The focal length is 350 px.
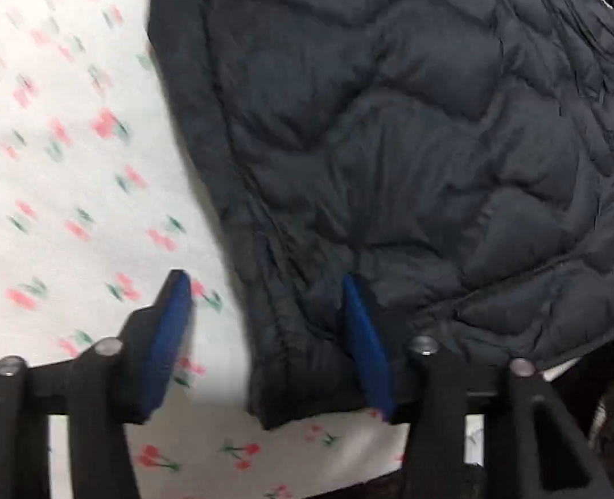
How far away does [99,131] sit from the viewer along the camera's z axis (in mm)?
128

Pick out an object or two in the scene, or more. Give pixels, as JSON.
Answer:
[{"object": "black puffer jacket", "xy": [421, 90]}]

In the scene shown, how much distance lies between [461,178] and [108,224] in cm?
14.7

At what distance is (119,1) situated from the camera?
140 mm

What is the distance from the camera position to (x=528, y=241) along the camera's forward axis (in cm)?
14.1

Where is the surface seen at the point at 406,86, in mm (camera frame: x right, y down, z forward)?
(47, -71, 142)

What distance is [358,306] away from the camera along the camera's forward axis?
10.2cm

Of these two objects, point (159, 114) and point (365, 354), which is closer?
point (365, 354)

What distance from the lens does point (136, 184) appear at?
0.423ft

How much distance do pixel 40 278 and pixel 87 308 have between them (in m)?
0.026

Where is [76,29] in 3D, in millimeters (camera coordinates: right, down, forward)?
(-124, -117, 133)

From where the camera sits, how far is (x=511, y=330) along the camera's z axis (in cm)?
13.7

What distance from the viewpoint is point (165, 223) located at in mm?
129

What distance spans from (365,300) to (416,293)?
0.037m

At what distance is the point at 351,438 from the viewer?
5.09 inches

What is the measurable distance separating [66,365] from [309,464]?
100 mm
